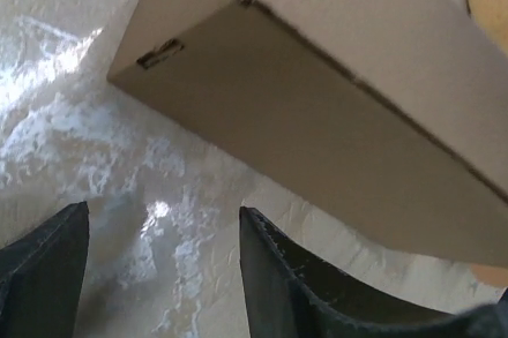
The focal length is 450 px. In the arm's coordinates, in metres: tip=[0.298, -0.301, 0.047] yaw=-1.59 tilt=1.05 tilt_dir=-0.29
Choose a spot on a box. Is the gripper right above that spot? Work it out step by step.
Box: at (291, 37)
Going straight down, the gripper lands at: (128, 214)
Offset right in the picture ≈ 0.005 m
Offset up in the picture ≈ 0.042 m
Picture right, in the arm's axes = (cos(yaw), sin(yaw)) = (cos(-1.59), sin(-1.59)) = (-0.019, -1.000)
Picture up, in the arm's axes = (-sin(yaw), cos(yaw)) = (1.000, -0.019)
Move = offset right · picture right + offset up · picture up = 0.005 · (-0.019, -1.000) + 0.042 · (1.000, -0.019) = (0.042, -0.006) m
New position = tip + move = (0.298, -0.301) + (0.042, -0.006) = (0.340, -0.307) m
Length of the move = √(0.042² + (-0.006)²) = 0.042 m
Lined up (within 0.02 m)? 0.042 ≥ 0.02, so no
